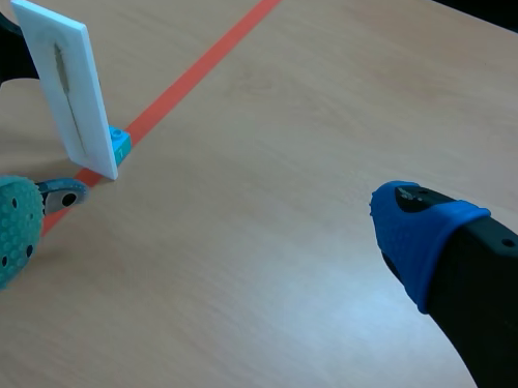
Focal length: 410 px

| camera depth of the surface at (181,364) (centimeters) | 27.6 |
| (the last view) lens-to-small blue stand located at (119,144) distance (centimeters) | 34.4 |
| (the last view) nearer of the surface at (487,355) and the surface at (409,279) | surface at (487,355) |
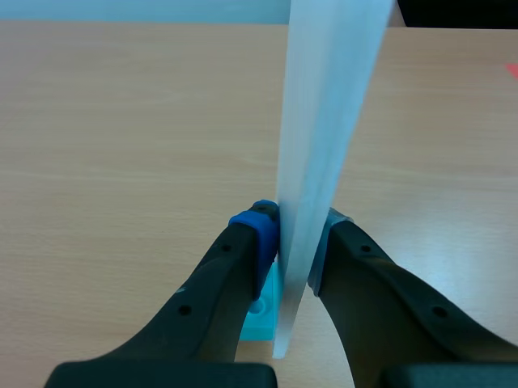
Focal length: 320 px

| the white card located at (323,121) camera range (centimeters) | 6.6 |
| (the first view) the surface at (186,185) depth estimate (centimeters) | 35.3 |
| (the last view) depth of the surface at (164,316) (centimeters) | 7.5 |
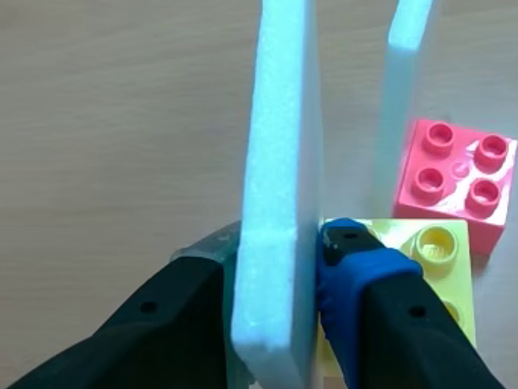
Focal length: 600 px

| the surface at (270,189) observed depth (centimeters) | 8.3 |
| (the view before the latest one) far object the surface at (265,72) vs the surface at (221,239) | surface at (265,72) |
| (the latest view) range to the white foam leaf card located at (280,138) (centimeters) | 8.7 |
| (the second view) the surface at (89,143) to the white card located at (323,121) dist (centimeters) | 24.5 |
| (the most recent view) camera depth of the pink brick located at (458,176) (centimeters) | 17.1 |
